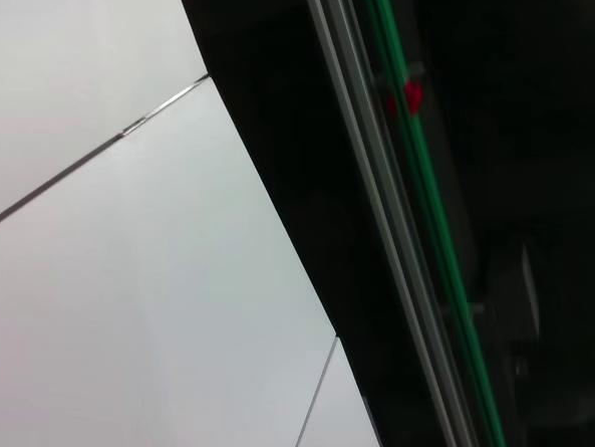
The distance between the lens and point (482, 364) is 246 cm.
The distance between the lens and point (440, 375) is 242 cm.
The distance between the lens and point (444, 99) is 222 cm.
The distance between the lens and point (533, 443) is 289 cm.
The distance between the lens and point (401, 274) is 210 cm.
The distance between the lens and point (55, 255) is 45 cm.
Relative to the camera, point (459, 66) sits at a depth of 215 cm.
